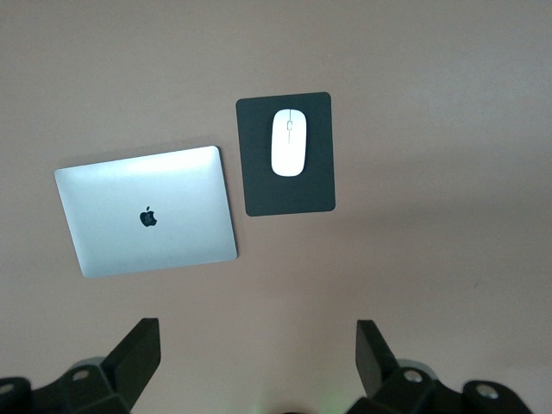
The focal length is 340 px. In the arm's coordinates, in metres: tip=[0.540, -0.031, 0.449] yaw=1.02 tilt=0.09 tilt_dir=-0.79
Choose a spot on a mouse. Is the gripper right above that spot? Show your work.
Mouse: at (288, 153)
Where the gripper would land: (278, 202)
Error right in the picture: about 0.021 m
Error up in the picture: about 0.089 m
Picture right, in the arm's axes = (cos(yaw), sin(yaw)) = (cos(1.02), sin(1.02)) = (0.523, 0.852)
Picture up, in the arm's axes = (-sin(yaw), cos(yaw)) = (-0.852, 0.523)
Move = error right * picture right + error up * picture up = 0.021 * (0.523, 0.852) + 0.089 * (-0.852, 0.523) = (-0.065, 0.064) m
New position = tip + move = (0.540, -0.031) + (-0.065, 0.064) = (0.475, 0.033) m
Distance to move = sqrt((-0.065)^2 + 0.064^2) = 0.091 m
Lined up (within 0.02 m)? 0.091 >= 0.02, so no
